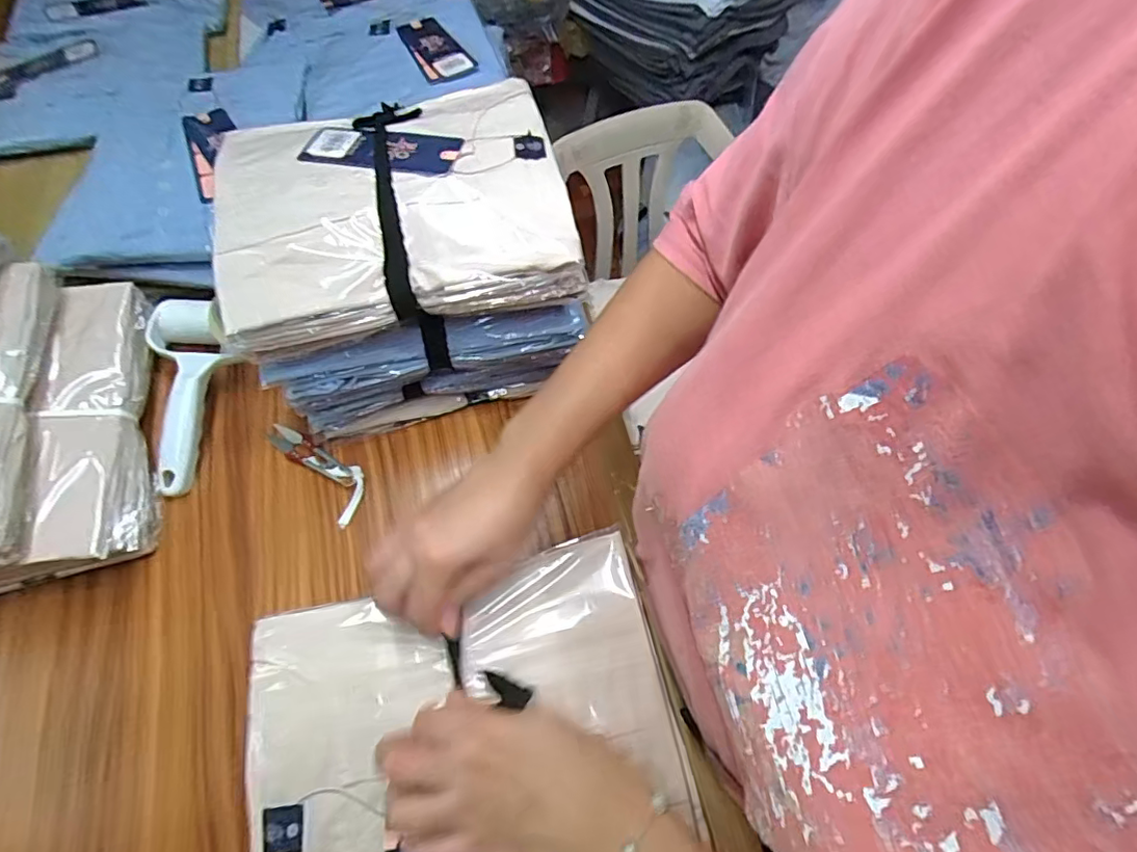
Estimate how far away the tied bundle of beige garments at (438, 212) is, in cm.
45.5
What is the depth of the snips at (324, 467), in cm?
52.9
